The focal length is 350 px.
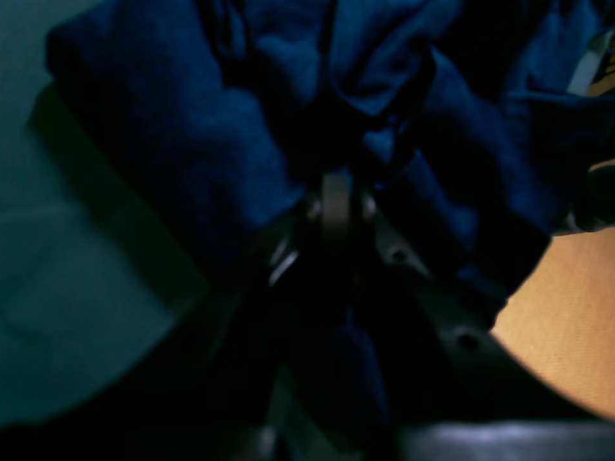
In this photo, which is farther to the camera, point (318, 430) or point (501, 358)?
point (318, 430)

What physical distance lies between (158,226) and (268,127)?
0.189 feet

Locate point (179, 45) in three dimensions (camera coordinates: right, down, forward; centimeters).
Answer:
(-4.2, -6.1, 11.8)

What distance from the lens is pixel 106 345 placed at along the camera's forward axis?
12.8 cm

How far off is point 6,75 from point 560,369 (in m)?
1.42

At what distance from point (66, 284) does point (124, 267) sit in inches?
0.72

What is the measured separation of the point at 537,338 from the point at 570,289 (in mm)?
244

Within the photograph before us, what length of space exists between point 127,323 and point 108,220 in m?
0.04

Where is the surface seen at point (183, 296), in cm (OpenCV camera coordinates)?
(-4.7, 2.6, 13.8)

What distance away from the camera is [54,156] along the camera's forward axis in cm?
13.4

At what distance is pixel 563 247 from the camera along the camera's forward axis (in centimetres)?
116.9

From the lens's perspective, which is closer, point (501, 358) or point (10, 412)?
point (501, 358)

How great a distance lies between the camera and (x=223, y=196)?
0.399 ft

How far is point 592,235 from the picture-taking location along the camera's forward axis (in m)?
1.23

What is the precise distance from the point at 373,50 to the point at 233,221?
0.09 metres

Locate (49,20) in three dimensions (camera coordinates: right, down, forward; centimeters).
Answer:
(-9.9, -8.1, 14.2)

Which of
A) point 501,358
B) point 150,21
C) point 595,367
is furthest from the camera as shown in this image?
point 595,367

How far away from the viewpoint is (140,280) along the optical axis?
0.14 metres

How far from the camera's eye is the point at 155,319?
5.27 inches

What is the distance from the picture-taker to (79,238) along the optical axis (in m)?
0.13

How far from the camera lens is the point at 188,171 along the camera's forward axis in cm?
12.1

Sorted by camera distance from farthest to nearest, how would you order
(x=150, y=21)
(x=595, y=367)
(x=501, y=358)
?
(x=595, y=367) > (x=150, y=21) > (x=501, y=358)
